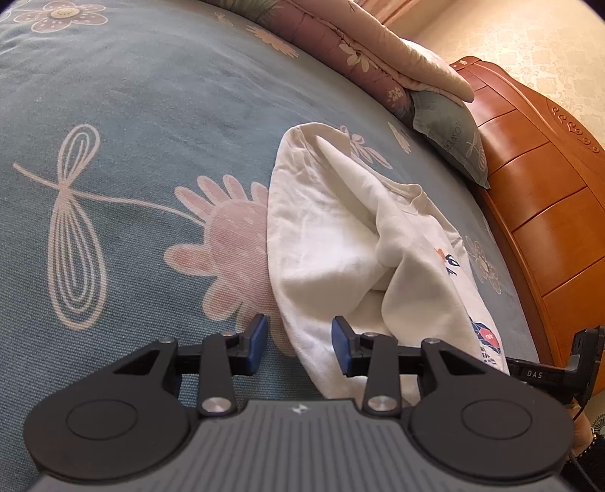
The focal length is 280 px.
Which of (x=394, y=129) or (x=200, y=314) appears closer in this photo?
(x=200, y=314)

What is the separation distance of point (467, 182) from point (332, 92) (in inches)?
29.33

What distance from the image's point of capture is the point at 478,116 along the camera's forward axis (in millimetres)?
1004

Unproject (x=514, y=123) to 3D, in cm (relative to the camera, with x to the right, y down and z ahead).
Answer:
(93.8, -57.5, 85.9)

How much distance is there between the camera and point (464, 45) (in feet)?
4.176

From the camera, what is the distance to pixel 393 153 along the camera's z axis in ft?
1.685

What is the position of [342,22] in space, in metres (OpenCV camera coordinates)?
(0.124, -0.678, 0.604)

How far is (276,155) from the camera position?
26.7 cm

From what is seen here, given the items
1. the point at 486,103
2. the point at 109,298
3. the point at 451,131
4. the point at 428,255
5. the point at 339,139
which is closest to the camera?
the point at 109,298

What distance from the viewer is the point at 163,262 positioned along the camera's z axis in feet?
0.460

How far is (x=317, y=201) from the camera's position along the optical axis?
248mm

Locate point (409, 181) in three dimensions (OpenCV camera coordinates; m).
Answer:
(0.203, -0.138, 0.480)

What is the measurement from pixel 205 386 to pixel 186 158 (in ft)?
0.574

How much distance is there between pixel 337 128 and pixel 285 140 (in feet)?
0.556

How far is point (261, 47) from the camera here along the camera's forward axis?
0.441 m

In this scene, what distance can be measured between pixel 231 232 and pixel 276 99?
25.3 centimetres

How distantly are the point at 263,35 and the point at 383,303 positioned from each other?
0.658m

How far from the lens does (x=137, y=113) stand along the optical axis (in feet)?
0.584

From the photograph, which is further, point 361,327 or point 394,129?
point 394,129

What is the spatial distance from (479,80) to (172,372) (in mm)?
1717

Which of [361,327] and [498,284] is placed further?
[498,284]

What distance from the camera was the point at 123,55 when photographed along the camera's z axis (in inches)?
7.87

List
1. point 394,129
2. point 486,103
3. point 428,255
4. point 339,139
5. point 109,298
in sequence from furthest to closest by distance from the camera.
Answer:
point 486,103 → point 394,129 → point 339,139 → point 428,255 → point 109,298
